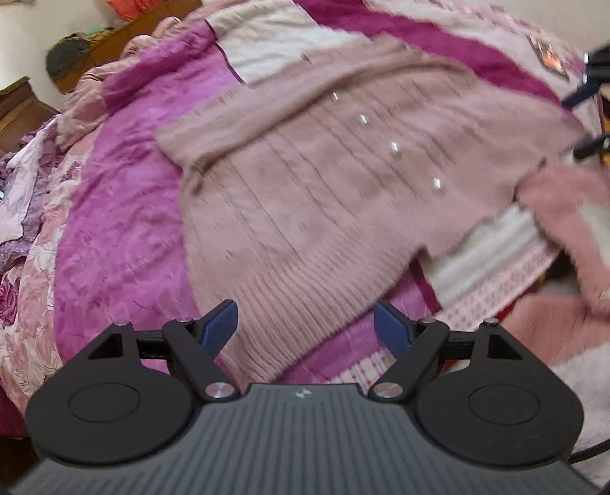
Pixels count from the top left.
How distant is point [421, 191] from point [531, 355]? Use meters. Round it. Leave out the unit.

0.20

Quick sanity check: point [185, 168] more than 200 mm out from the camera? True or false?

True.

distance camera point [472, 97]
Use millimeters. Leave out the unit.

296

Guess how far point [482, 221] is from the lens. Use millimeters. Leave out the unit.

193

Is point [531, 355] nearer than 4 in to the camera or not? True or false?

True.

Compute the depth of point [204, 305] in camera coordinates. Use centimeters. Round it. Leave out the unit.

20

